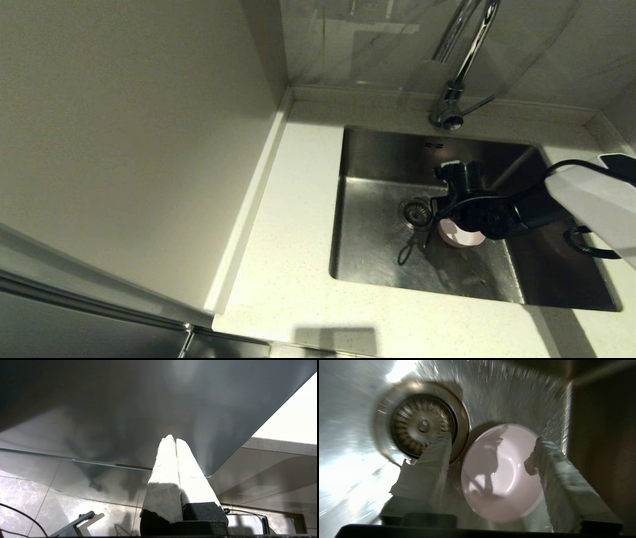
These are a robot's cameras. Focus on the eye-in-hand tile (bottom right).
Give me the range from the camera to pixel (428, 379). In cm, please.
24.1 cm.

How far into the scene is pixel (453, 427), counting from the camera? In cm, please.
25.1 cm.

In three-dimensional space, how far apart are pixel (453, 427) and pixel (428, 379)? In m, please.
0.082 m.

